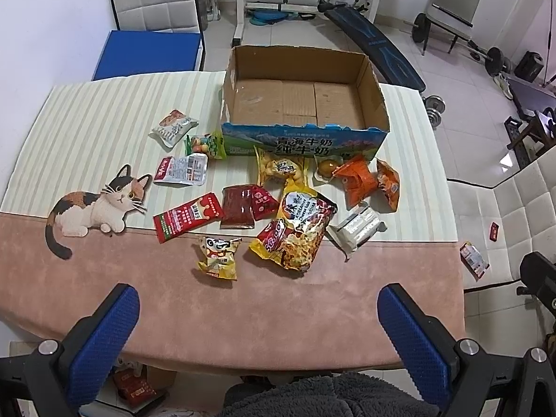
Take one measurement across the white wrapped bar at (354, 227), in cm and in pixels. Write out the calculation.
Actual size ≈ 5.6 cm
Opposite edges: (347, 217), (366, 241)
Apparent size = √((366 − 347)² + (241 − 217)²) = 31 px
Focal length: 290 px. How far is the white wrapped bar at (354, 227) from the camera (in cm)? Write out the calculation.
Depth = focal length × actual size ÷ apparent size = 290 × 5.6 ÷ 31 = 52.4 cm
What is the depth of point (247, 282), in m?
0.50
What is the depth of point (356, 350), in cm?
44.1
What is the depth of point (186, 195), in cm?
57.1
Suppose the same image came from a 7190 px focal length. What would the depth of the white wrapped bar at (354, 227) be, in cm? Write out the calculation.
Depth = focal length × actual size ÷ apparent size = 7190 × 5.6 ÷ 31 = 1298.8 cm
